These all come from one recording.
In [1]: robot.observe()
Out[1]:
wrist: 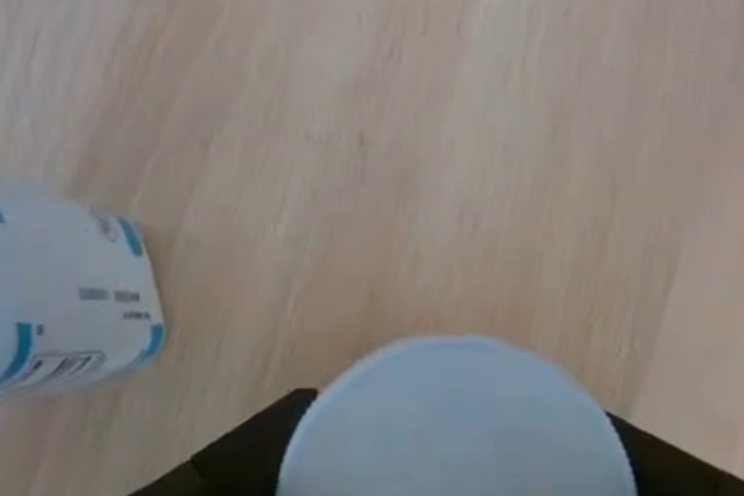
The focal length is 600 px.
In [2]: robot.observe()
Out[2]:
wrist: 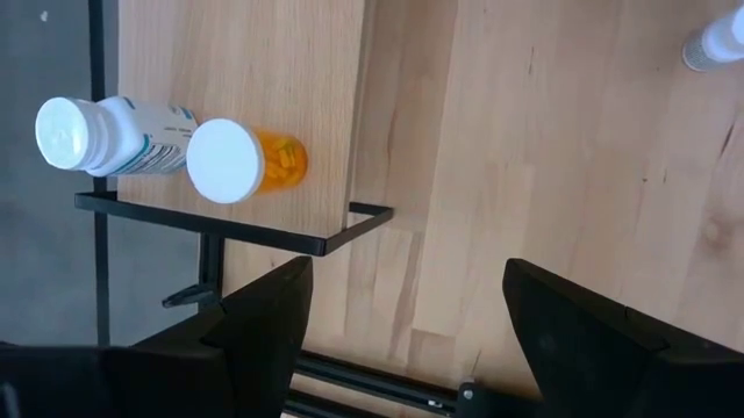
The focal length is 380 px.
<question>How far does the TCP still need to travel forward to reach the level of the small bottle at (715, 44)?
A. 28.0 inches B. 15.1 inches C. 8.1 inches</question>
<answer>C.</answer>
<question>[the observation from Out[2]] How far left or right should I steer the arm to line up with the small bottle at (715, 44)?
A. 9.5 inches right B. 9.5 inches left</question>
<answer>A.</answer>
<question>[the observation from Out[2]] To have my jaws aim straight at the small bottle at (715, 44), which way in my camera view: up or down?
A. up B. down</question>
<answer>A.</answer>
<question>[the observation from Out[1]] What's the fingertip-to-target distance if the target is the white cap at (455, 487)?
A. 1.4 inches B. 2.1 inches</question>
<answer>A.</answer>
